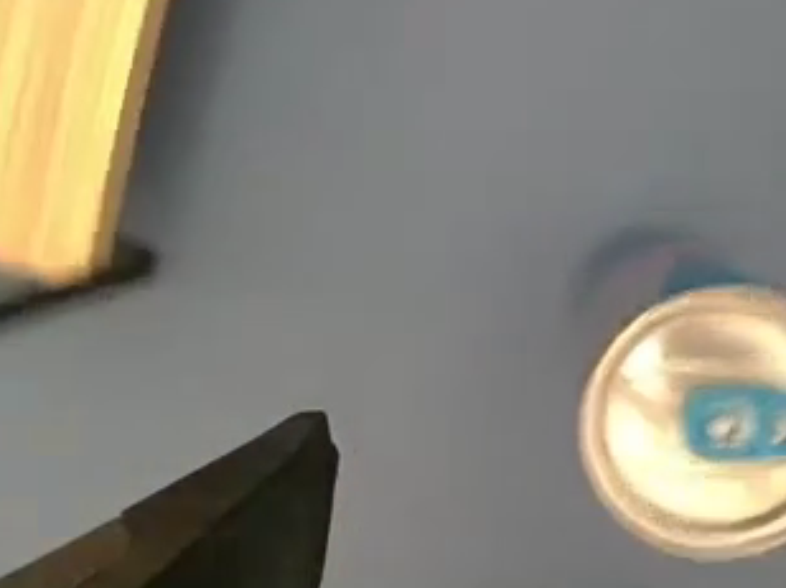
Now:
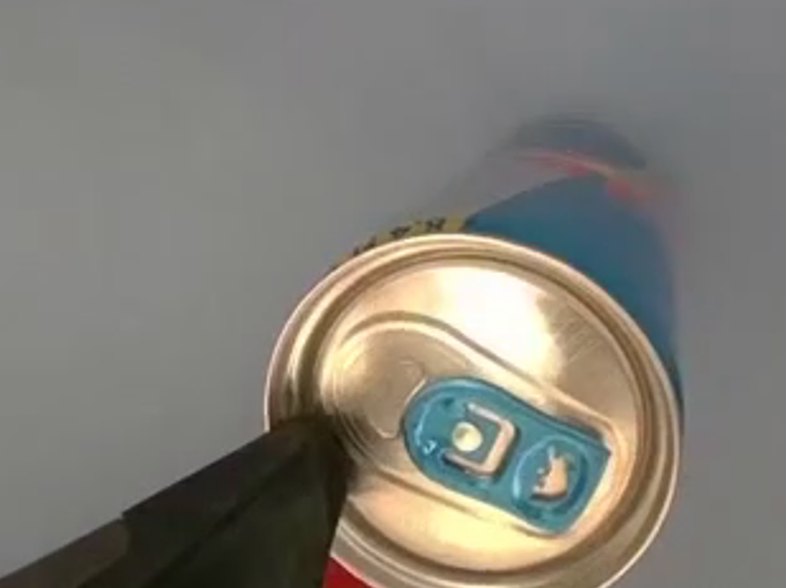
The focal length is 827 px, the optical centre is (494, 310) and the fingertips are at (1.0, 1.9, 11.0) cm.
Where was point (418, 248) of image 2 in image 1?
[625, 339]
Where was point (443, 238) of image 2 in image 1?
[636, 323]
